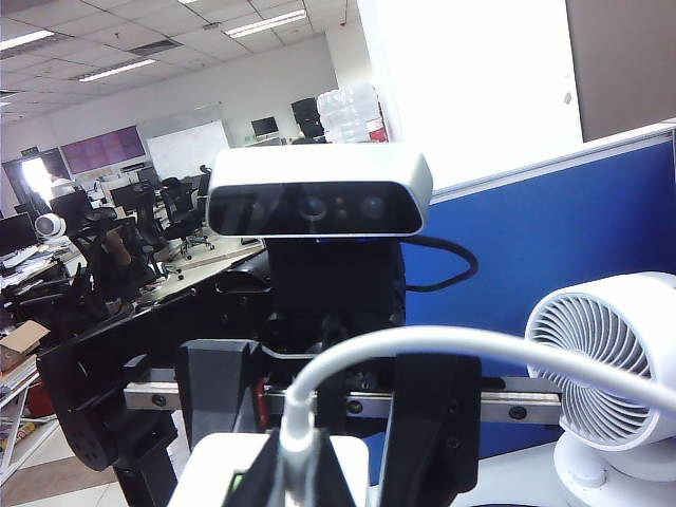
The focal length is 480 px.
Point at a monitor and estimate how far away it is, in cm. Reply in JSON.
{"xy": [17, 232], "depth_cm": 379.8}
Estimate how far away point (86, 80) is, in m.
5.90
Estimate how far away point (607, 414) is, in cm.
55.3
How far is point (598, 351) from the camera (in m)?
0.56
